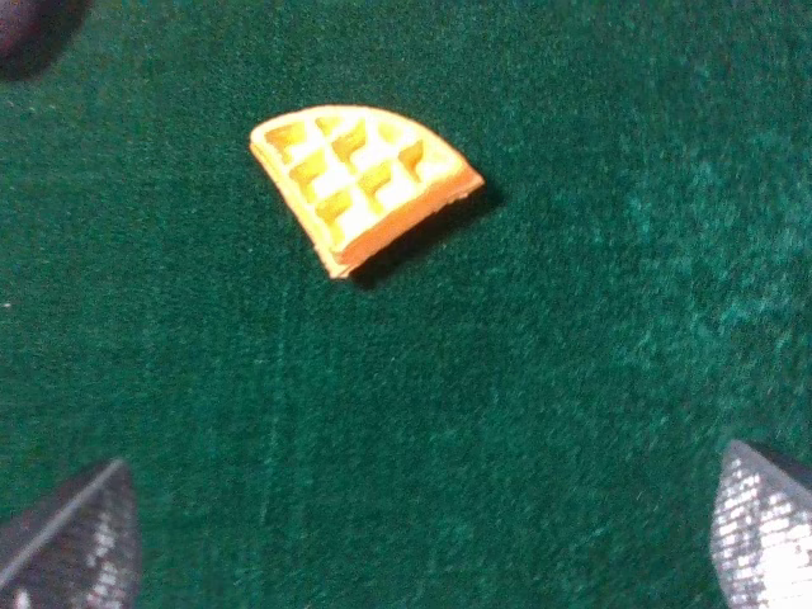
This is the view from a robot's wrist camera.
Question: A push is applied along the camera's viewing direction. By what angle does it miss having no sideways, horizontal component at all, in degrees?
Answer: approx. 12°

